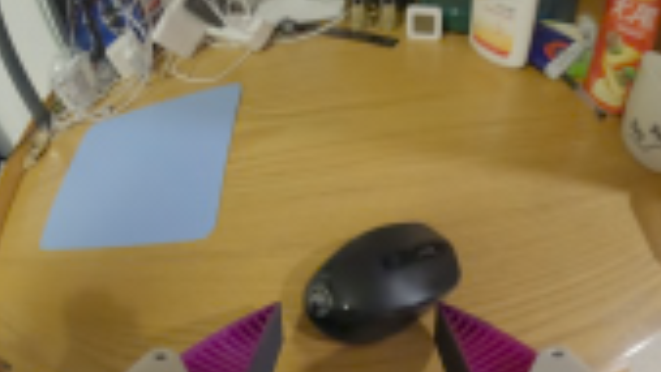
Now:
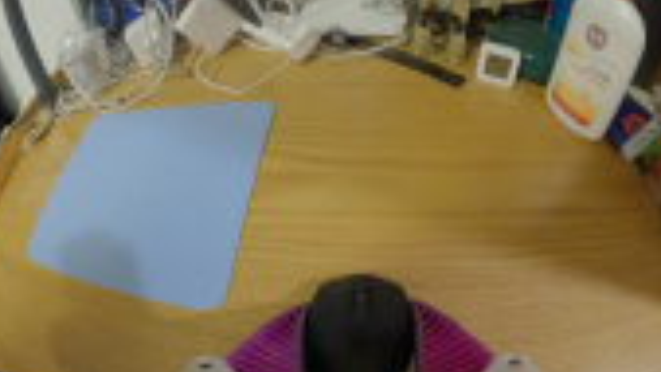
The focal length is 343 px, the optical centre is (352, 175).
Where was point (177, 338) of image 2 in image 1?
[179, 267]
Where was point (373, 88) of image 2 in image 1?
[321, 59]
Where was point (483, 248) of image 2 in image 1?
[420, 156]
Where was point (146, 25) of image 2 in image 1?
[125, 42]
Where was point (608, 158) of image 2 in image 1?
[536, 81]
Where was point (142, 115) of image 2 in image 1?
[132, 114]
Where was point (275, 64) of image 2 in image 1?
[239, 55]
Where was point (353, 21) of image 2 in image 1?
[300, 11]
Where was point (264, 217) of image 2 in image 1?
[241, 163]
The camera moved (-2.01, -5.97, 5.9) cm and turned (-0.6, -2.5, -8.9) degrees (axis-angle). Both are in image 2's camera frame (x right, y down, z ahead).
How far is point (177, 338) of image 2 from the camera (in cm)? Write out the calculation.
Match in image 1: (179, 267)
Lens distortion: too large to triangulate
Depth by eye ≈ 18.8 cm
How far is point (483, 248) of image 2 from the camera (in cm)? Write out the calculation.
Match in image 1: (420, 156)
Lens distortion: too large to triangulate
Depth by eye ≈ 22.3 cm
